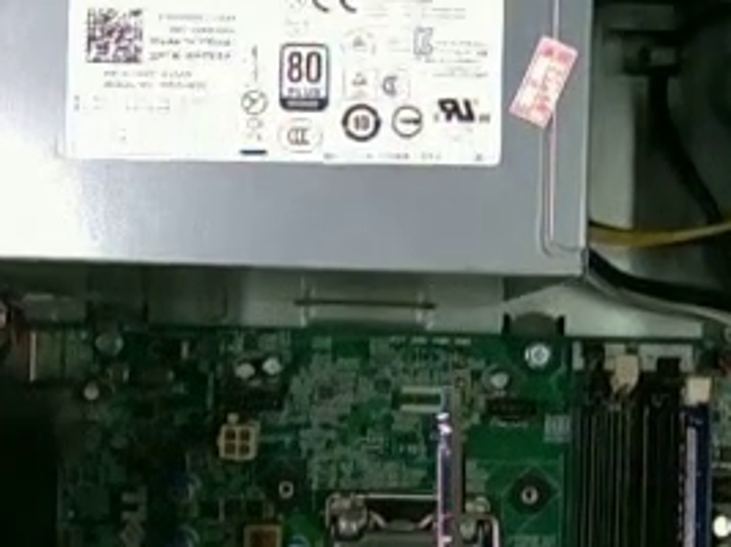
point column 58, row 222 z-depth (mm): 195
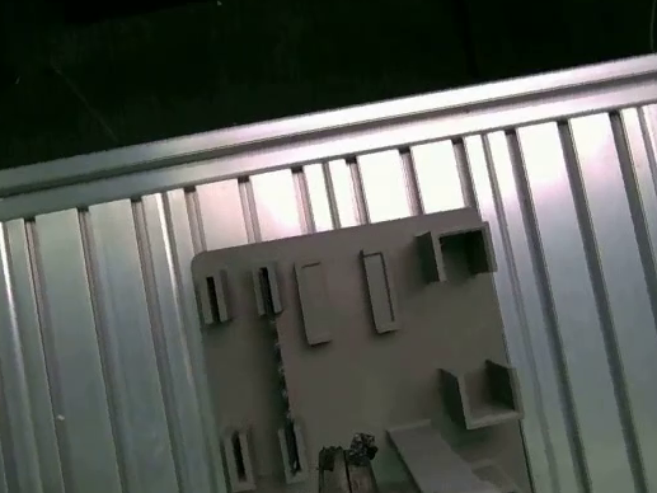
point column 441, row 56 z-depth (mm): 1214
